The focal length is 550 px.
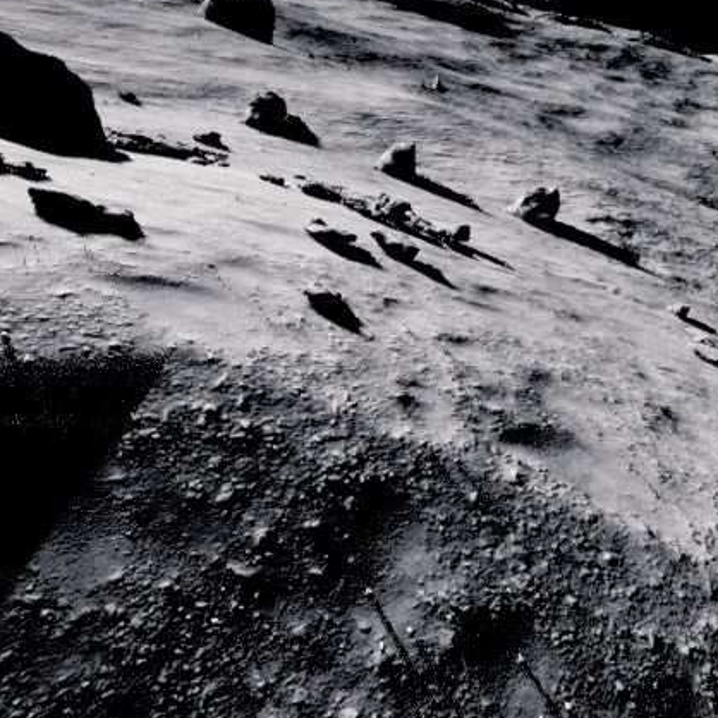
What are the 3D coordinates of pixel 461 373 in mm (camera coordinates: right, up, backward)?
(1121, -133, -6399)

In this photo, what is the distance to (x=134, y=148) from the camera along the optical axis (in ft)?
51.4

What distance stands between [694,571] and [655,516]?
0.54 meters

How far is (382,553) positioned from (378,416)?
1.23m

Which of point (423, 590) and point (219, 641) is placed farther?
point (423, 590)

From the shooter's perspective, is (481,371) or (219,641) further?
(481,371)

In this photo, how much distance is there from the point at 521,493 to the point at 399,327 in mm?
2790

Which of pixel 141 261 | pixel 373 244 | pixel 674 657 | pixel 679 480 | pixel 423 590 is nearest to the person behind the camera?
pixel 423 590

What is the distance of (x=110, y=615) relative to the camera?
9.60 feet

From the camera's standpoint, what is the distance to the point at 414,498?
14.0 feet

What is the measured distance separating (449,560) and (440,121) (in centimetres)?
5823

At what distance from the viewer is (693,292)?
2928 centimetres

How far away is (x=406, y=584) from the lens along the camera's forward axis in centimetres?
375

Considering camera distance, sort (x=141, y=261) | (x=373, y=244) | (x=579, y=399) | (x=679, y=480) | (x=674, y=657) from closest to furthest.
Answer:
(x=674, y=657), (x=141, y=261), (x=679, y=480), (x=579, y=399), (x=373, y=244)

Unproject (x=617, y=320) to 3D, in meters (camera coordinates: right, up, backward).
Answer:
(6.20, 1.02, -14.07)

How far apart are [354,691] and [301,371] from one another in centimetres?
244

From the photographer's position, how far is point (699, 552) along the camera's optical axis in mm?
5079

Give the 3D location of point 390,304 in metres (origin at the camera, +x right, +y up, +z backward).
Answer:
(0.42, 0.78, -7.71)

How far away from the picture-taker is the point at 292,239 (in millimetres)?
9074

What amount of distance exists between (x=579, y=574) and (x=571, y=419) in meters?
2.45

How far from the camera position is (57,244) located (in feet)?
17.5

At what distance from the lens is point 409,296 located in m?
8.50

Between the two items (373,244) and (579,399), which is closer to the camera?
(579,399)
